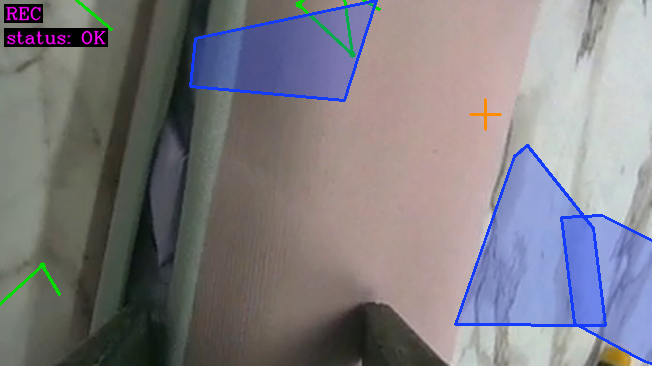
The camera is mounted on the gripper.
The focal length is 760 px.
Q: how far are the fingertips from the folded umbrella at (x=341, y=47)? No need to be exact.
Roughly 6 centimeters

